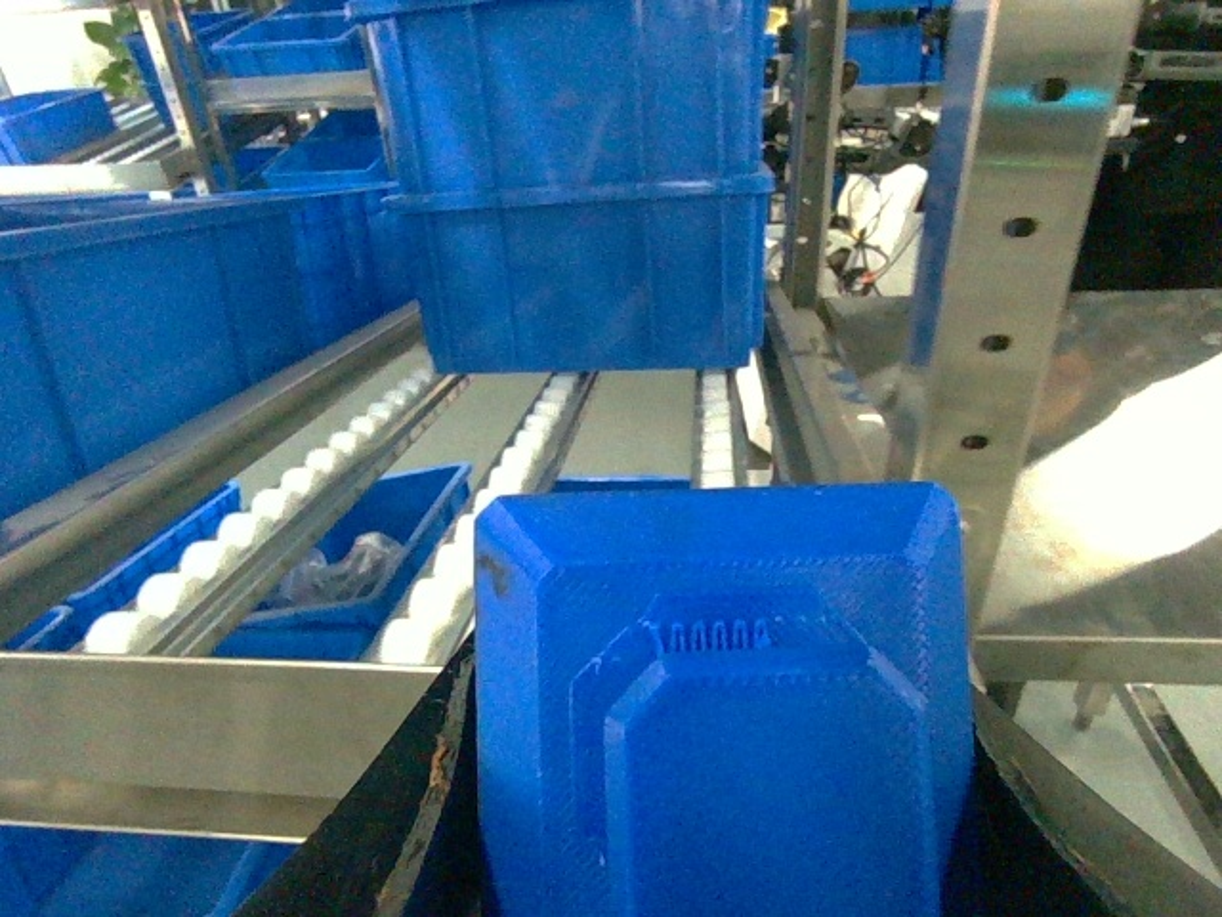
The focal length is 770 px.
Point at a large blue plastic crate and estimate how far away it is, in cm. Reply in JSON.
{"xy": [722, 688], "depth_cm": 6.3}
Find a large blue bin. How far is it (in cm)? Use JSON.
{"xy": [193, 325], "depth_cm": 64.2}
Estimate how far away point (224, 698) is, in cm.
33.1
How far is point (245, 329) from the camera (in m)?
0.71
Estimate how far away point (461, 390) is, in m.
0.82
